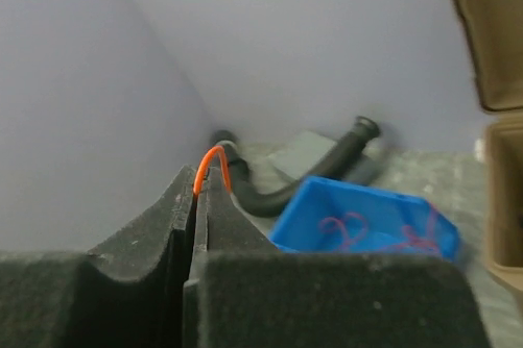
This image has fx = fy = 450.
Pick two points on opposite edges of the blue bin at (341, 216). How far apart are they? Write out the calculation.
Physical span ≈ 24.9 cm
Edges: (283, 213), (452, 223)
Apparent span = √((452 − 283)² + (223 − 213)²) = 169 px
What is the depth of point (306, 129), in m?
1.005
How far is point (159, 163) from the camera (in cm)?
105.8
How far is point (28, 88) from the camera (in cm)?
83.8
